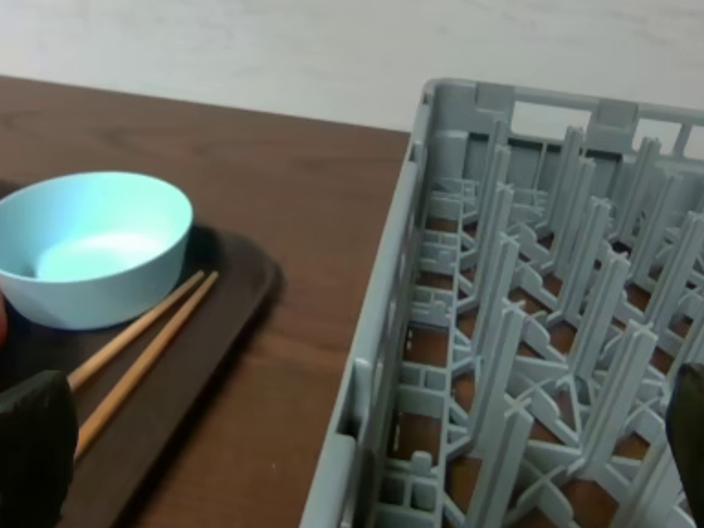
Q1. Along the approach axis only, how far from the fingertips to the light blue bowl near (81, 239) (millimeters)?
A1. 268mm forward.

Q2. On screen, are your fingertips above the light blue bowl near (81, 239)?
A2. No.

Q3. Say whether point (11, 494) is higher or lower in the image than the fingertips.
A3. Point (11, 494) is lower in the image.

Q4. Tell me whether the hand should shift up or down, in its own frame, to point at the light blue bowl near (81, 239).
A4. You'd move down.

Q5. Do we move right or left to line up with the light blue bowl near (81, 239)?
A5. Looks like left.

